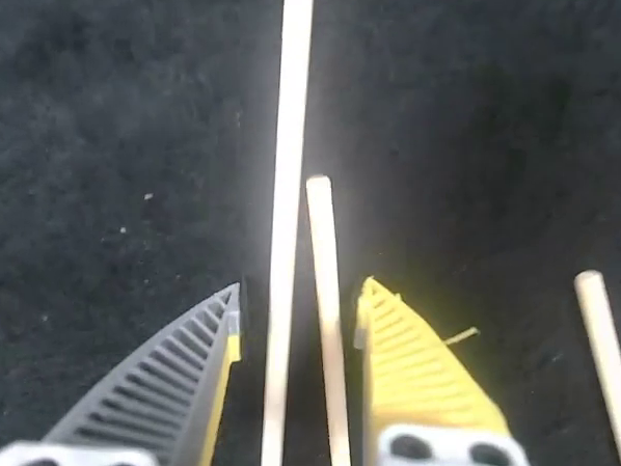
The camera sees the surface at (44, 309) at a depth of one hundred thirty-five millimetres.
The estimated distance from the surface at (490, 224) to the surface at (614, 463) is one hundred six millimetres.
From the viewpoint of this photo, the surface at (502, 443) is seventy-seven millimetres away.
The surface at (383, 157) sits one hundred thirty-seven millimetres from the camera.
